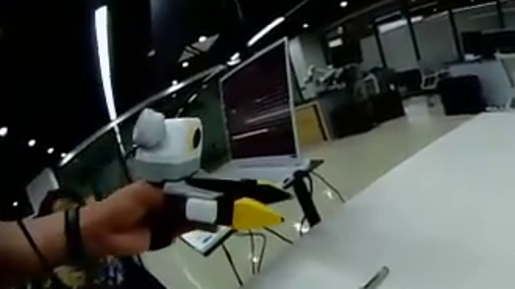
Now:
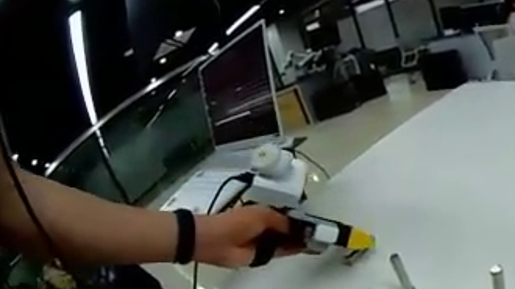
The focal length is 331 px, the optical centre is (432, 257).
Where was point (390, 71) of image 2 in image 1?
[410, 92]
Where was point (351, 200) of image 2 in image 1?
[364, 229]
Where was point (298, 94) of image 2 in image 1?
[317, 110]
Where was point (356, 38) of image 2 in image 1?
[378, 57]
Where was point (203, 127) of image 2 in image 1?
[221, 137]
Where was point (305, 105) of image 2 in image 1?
[323, 121]
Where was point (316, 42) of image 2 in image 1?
[337, 59]
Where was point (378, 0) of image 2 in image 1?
[401, 21]
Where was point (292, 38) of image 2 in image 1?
[314, 53]
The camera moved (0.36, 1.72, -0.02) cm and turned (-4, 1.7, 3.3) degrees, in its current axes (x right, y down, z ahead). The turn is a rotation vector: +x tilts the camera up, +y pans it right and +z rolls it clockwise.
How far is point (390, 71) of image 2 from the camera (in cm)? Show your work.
Same point in image 1: (410, 92)
Lens distortion: too large to triangulate
Estimated depth ~ 482.1 cm
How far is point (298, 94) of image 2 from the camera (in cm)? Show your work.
Same point in image 1: (317, 110)
Lens distortion: too large to triangulate
Estimated depth ~ 432.8 cm
